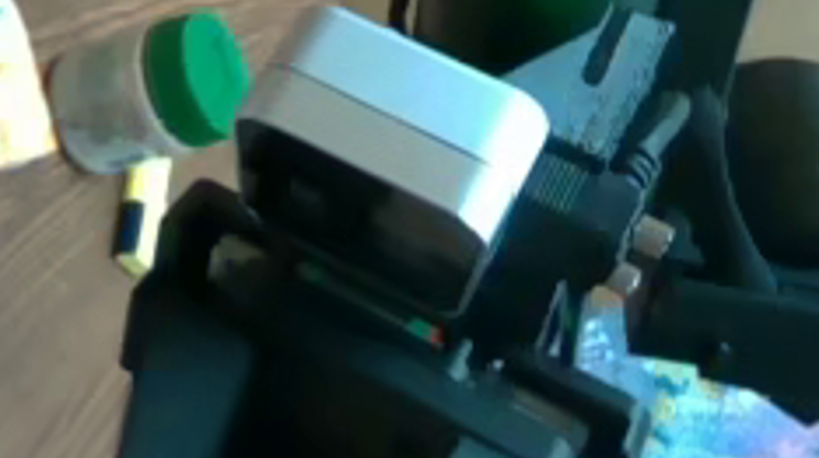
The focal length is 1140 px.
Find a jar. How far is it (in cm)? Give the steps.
Position in the image: (145, 92)
Edges: (131, 28), (168, 155)
Apparent size = sqrt((168 - 131)^2 + (155 - 28)^2) = 132 px
Real size: about 6.4 cm
Distance from the camera = focal length * real size / apparent size = 1140 * 6.4 / 132 = 55.3 cm
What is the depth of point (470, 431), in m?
0.197
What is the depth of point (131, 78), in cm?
53.8
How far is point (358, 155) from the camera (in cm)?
16.3
